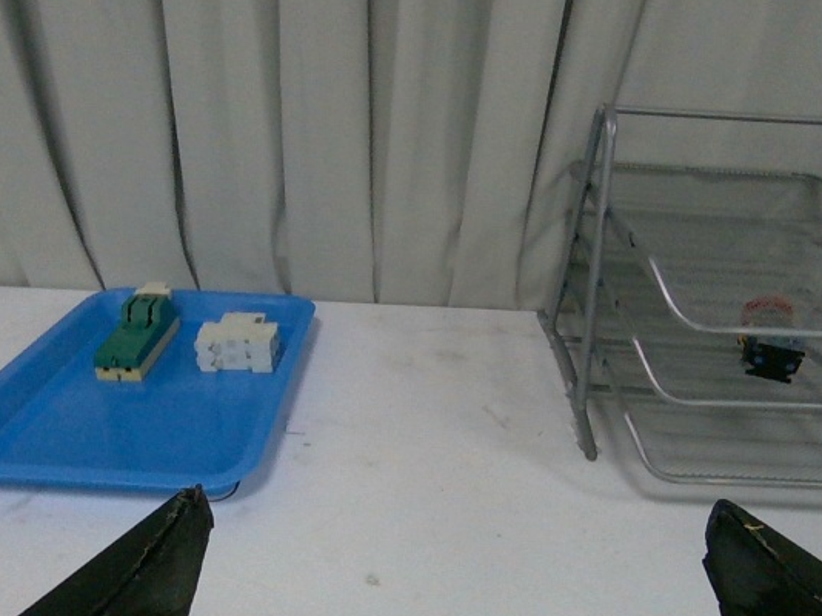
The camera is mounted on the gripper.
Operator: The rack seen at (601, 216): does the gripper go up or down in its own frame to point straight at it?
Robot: Move down.
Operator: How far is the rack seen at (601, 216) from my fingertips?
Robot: About 44.5 cm straight-line.
